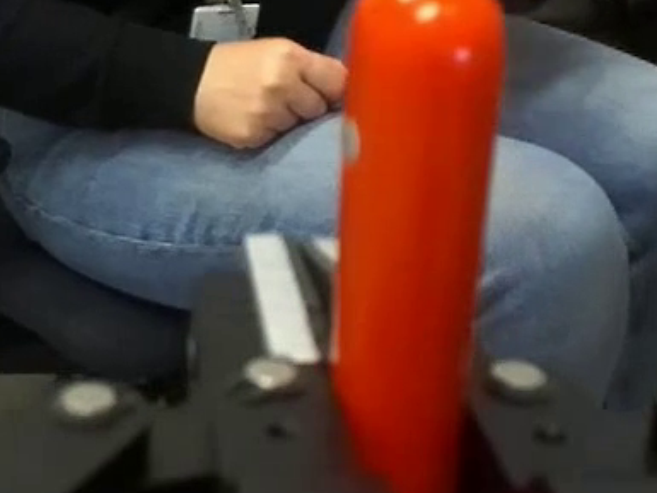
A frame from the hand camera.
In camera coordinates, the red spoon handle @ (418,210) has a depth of 0.11 m.
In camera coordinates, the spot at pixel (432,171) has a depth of 0.11 m.
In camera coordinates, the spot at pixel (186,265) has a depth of 0.96 m.
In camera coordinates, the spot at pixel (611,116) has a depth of 0.95 m.
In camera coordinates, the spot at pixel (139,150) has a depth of 0.97 m.
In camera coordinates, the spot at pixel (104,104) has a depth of 0.92 m.
